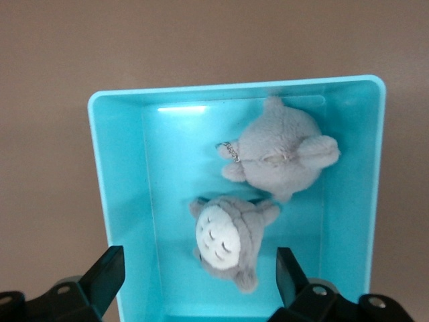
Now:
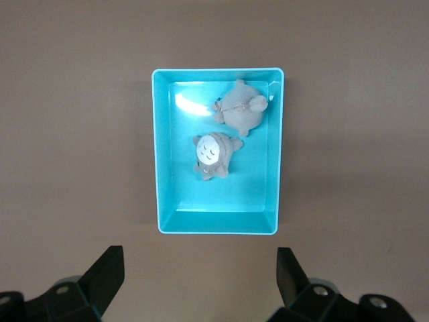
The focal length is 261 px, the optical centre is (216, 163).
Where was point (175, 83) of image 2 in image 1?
[154, 107]
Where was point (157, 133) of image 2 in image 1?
[115, 218]
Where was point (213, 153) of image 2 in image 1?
[228, 250]
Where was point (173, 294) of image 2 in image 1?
out of view
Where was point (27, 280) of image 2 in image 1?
out of view
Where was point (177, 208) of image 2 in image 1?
[171, 312]
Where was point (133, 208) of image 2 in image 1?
hidden
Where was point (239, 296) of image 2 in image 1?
out of view
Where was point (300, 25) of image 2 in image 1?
out of view
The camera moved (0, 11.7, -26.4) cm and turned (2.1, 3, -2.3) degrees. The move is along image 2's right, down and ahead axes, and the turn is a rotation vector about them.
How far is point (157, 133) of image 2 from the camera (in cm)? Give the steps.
Match in image 1: (115, 218)
Lens distortion: small
With the camera's turn undone = (115, 218) rotated by (-2.1, -3, 2.3) degrees = (96, 225)
Shift in y = 225 - 133 = 92 px
Pixels from centre = 225 - 163 = 62 px
Depth = (focal length × move down - pixels from centre × move ahead) / shift = (261 × 11.7 - 62 × (-26.4)) / 92 = (3053.7 - (-1636.8)) / 92 = 4690.5 / 92 = 51.0 cm
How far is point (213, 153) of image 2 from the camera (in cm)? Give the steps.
Match in image 1: (228, 250)
Lens distortion: small
With the camera's turn undone = (228, 250) rotated by (-2.1, -3, 2.3) degrees = (211, 261)
Shift in y = 261 - 153 = 108 px
Pixels from centre = 261 - 163 = 98 px
Depth = (focal length × move down - pixels from centre × move ahead) / shift = (261 × 11.7 - 98 × (-26.4)) / 108 = (3053.7 - (-2587.2)) / 108 = 5640.9 / 108 = 52.2 cm
